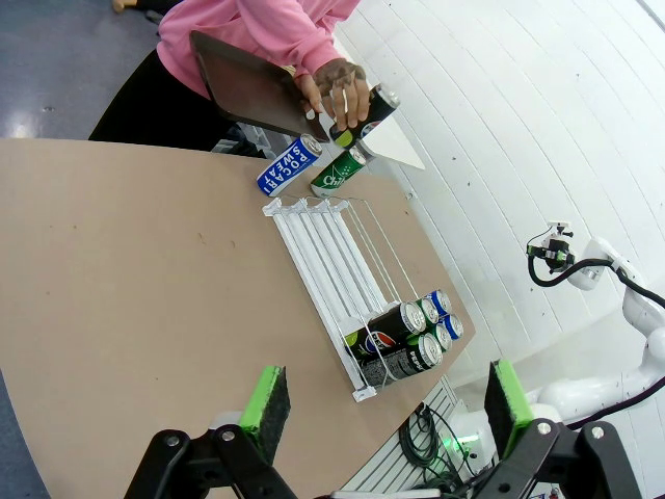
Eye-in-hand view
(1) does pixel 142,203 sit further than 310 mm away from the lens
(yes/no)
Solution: Yes.
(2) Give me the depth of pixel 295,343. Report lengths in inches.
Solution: 22.4 in.
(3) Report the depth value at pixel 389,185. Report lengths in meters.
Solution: 1.184 m.
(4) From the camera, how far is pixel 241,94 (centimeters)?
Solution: 72.3 cm.
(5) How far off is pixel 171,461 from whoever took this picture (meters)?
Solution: 0.081 m.
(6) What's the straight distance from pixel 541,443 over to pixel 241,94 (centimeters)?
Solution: 78.8 cm.
